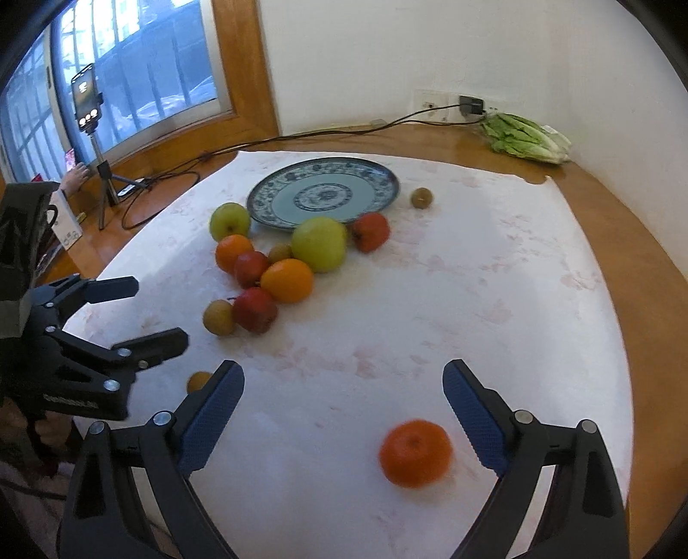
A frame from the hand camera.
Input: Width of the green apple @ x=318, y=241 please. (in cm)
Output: About 4.3cm
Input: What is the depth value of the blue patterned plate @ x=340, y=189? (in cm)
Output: About 30.4cm
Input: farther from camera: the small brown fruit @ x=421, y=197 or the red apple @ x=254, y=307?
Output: The small brown fruit
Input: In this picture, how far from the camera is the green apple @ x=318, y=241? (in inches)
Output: About 7.6in
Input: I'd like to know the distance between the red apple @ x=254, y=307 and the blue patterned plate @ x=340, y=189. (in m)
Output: About 0.198m
